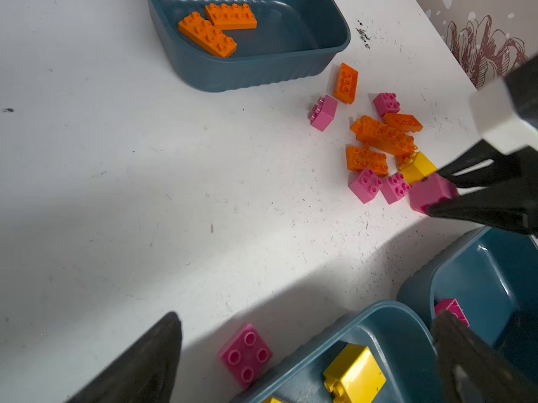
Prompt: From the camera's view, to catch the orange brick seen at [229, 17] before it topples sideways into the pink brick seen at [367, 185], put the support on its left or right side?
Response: Right.

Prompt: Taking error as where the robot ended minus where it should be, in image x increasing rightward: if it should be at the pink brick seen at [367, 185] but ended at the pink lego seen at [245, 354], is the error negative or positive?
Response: Negative.

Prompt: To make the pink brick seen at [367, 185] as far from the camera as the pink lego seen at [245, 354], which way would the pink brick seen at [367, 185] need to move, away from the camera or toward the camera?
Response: Toward the camera.

